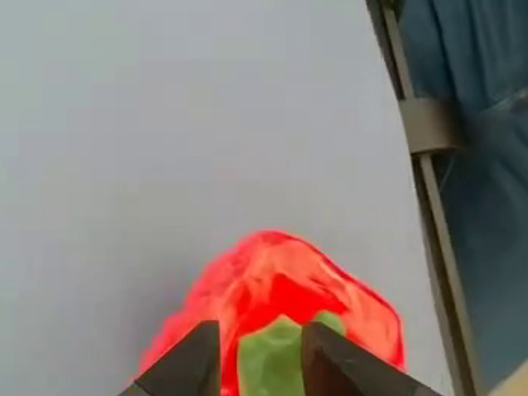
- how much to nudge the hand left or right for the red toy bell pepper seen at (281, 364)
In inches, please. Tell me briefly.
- Maybe 0.2 in right.
